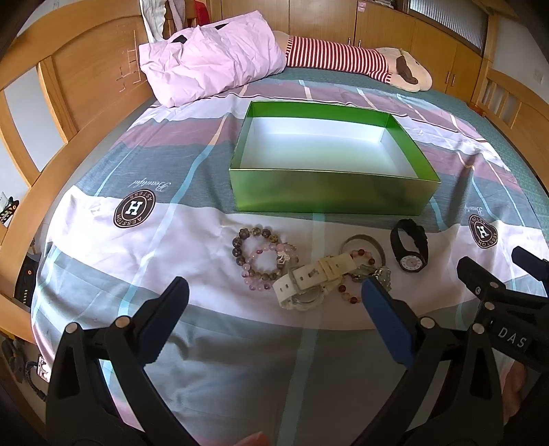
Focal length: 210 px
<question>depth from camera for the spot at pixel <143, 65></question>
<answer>0.438 meters</answer>
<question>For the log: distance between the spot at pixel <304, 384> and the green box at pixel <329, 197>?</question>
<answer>0.209 meters</answer>
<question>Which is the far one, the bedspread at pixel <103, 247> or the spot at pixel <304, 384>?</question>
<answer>the bedspread at pixel <103, 247></answer>
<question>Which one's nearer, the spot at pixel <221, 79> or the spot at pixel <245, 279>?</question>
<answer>the spot at pixel <245, 279></answer>
